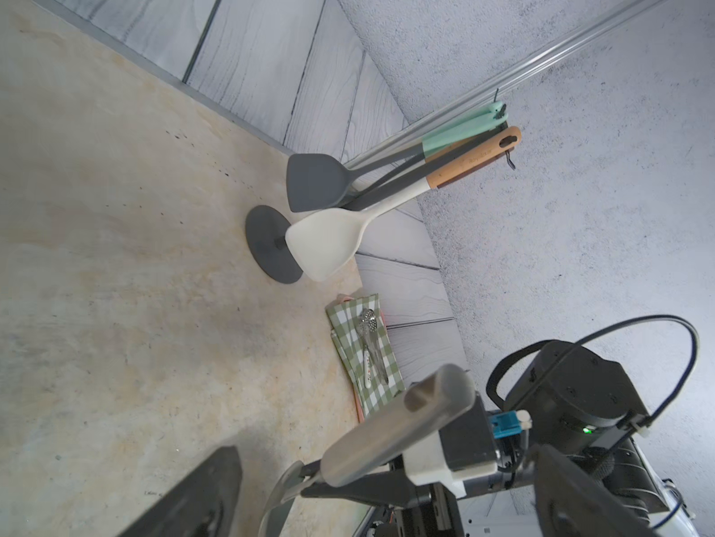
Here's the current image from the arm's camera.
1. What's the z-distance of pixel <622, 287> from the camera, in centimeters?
60.4
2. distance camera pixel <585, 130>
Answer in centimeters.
64.1
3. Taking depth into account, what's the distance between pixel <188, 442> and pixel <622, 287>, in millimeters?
809
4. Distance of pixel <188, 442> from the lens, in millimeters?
318
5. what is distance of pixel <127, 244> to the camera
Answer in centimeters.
33.6
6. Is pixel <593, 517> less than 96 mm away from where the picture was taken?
yes
